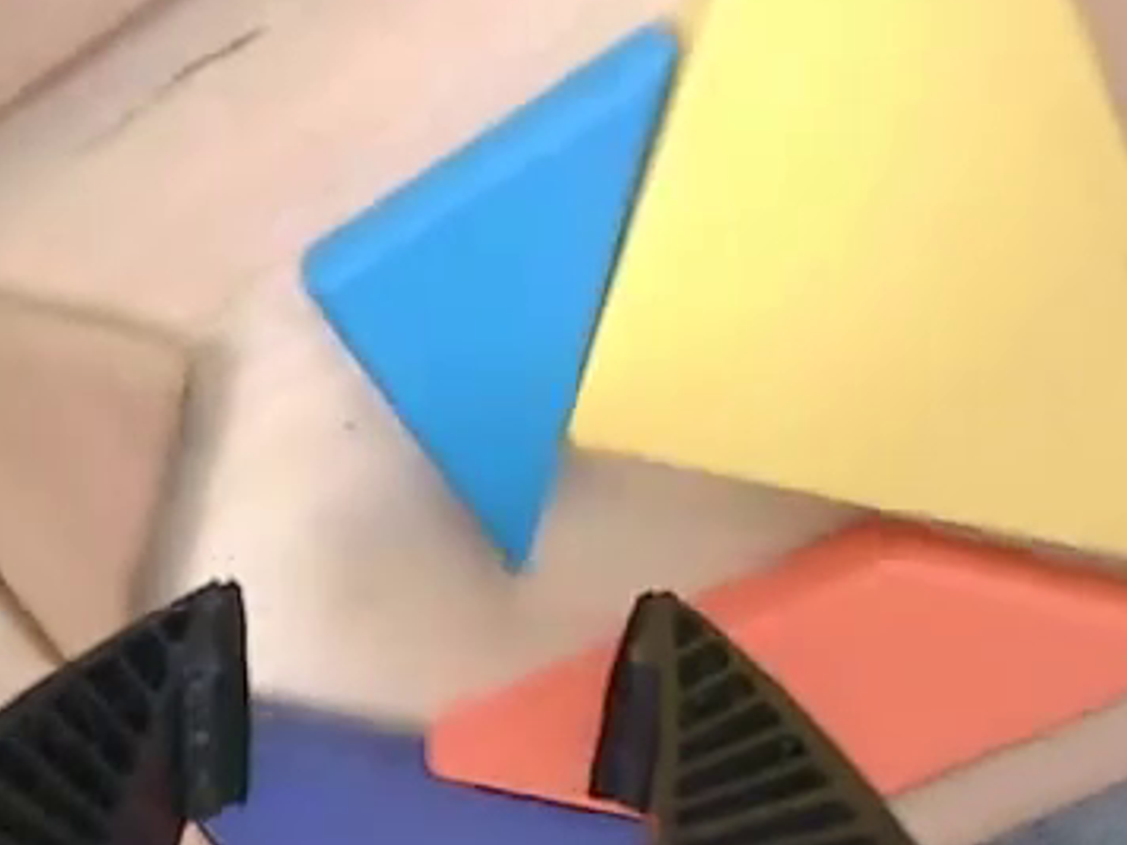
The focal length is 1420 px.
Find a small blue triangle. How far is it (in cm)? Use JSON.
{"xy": [460, 289], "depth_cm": 12.0}
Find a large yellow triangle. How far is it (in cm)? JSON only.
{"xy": [897, 289], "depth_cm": 11.7}
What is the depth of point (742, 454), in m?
0.124
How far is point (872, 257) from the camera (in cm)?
11.6
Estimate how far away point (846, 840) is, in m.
0.096
